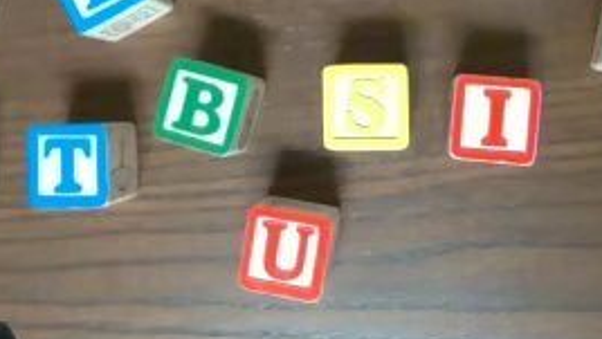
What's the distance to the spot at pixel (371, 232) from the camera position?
0.29 metres
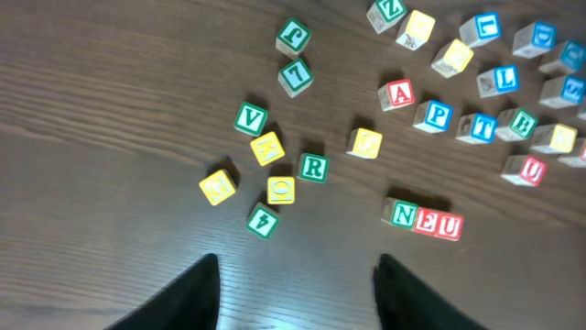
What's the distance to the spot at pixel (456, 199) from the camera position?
0.39 metres
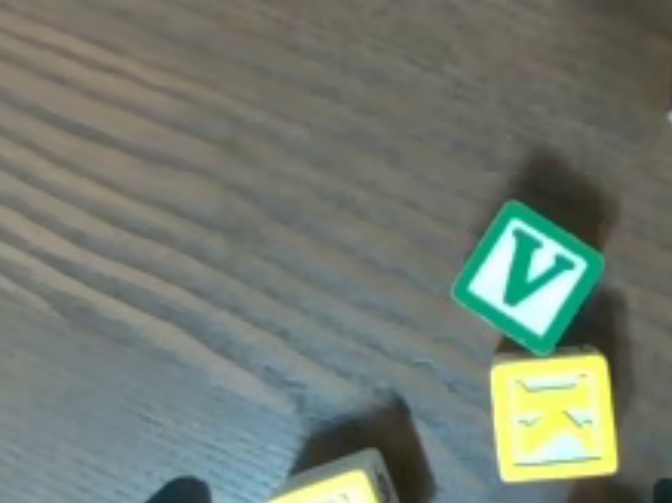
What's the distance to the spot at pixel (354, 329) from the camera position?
0.29 metres
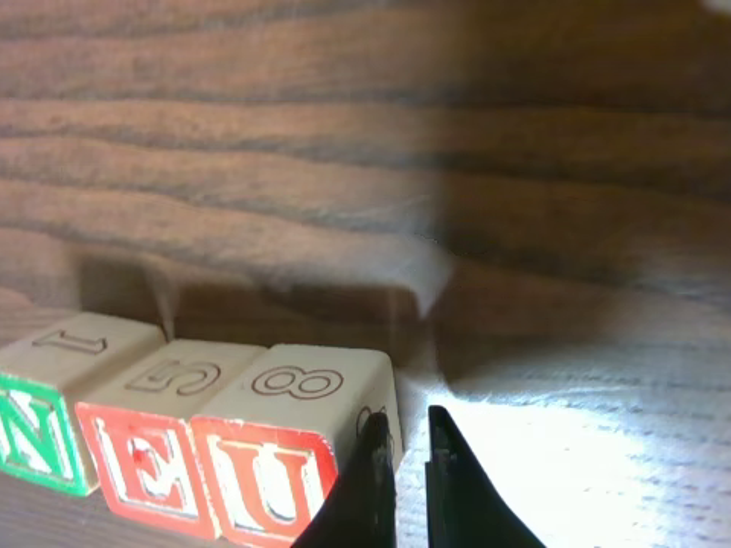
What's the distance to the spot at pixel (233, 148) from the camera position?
0.11 metres
